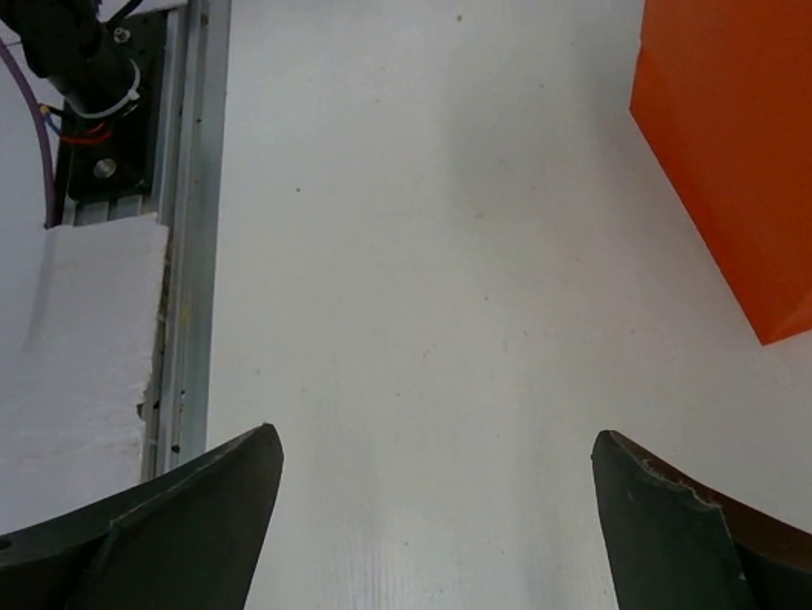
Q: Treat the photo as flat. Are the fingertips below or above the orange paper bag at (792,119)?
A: below
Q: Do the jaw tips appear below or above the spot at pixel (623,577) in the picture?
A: above
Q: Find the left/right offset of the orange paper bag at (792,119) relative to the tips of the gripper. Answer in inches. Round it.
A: 6 inches right
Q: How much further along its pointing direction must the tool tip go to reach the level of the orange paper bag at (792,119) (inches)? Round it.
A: approx. 7 inches
